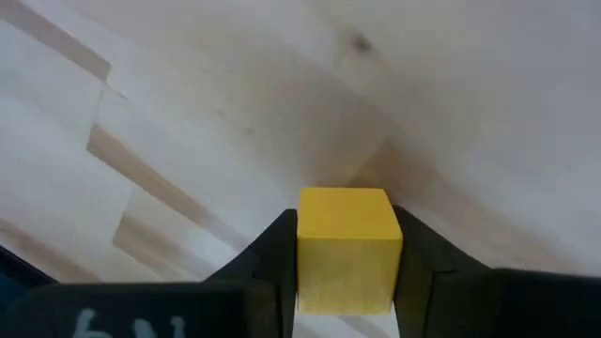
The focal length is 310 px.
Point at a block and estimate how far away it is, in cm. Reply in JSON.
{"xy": [349, 244], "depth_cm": 8.5}
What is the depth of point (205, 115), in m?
0.112
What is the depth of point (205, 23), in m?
0.099
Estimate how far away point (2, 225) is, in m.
0.162
